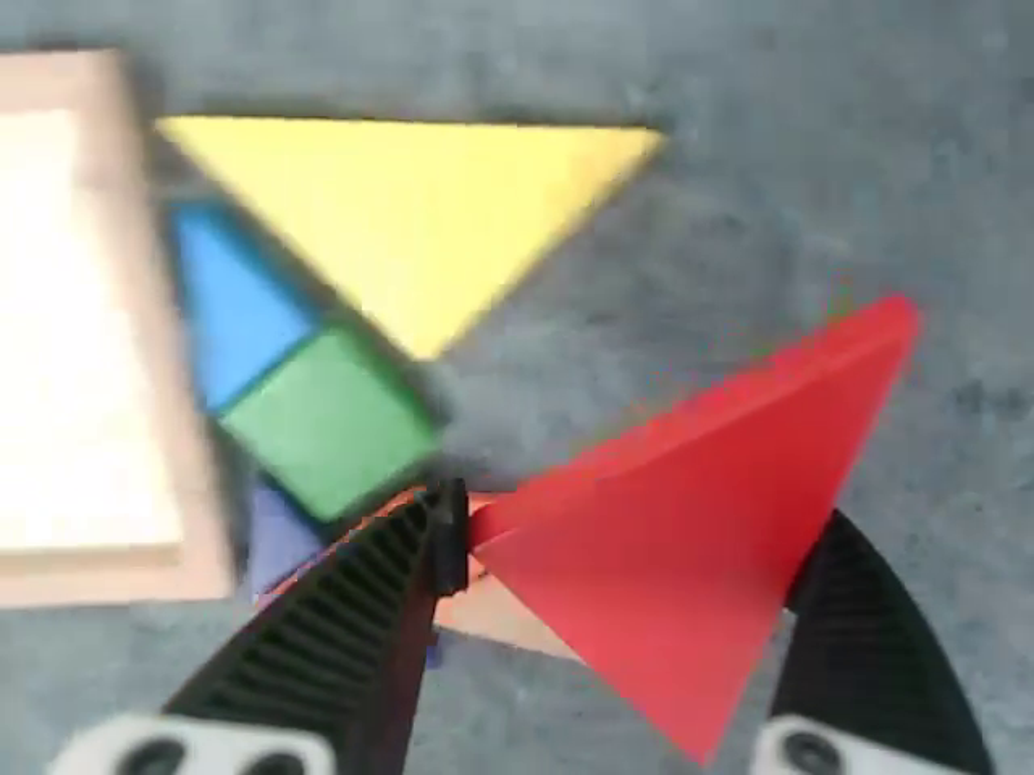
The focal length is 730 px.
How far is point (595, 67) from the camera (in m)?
0.14
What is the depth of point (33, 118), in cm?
14.3
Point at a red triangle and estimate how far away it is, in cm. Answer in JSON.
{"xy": [658, 548], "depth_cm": 11.2}
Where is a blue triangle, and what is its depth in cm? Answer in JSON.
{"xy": [246, 315], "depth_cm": 15.1}
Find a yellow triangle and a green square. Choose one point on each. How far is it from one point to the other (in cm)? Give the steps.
Yellow triangle: pixel (422, 218), depth ≈ 14.9 cm
Green square: pixel (332, 423), depth ≈ 16.0 cm
Difference across the image ≈ 4.7 cm
Depth difference = 16.0 − 14.9 = 1.1 cm
Straight-line distance = √(difference across the image² + depth difference²) = √(4.7² + 1.1²) = 4.8 cm
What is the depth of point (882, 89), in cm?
14.1
